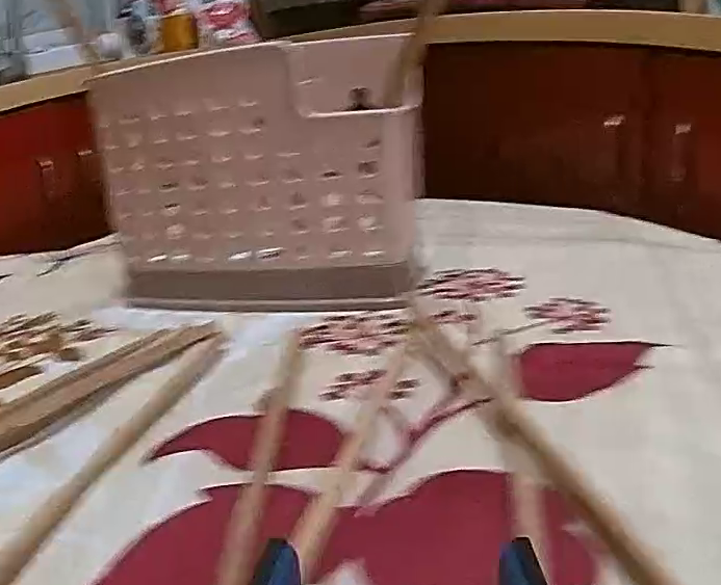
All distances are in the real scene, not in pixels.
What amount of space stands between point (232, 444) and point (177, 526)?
1.87 inches

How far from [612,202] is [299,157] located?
0.492 m

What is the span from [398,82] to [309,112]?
5.9 cm

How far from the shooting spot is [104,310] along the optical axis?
0.390 metres

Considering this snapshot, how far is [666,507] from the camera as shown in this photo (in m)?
0.176

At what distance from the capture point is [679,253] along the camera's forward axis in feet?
1.349

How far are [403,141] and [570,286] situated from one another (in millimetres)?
129

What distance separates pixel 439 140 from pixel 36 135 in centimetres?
59.3

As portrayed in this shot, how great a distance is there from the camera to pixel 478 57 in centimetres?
77.4

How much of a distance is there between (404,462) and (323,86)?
238 mm

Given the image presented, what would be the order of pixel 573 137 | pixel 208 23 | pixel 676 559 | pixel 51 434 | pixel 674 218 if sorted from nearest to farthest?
pixel 676 559 → pixel 51 434 → pixel 674 218 → pixel 573 137 → pixel 208 23

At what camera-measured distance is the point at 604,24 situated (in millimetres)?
630

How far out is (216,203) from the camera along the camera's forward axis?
1.130 ft

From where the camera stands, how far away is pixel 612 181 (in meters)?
0.691

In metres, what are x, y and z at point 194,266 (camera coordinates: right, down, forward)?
(-0.096, -0.017, 0.363)

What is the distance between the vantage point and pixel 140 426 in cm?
24.7

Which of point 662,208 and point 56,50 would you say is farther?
point 56,50

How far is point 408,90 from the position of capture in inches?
13.31

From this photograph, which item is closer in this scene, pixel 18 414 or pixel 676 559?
pixel 676 559

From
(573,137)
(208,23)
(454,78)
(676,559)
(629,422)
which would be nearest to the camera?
(676,559)

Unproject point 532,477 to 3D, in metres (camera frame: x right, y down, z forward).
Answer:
(0.056, 0.060, 0.198)

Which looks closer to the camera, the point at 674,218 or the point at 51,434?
the point at 51,434

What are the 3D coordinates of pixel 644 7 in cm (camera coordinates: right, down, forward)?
(37.0, -40.2, 75.0)
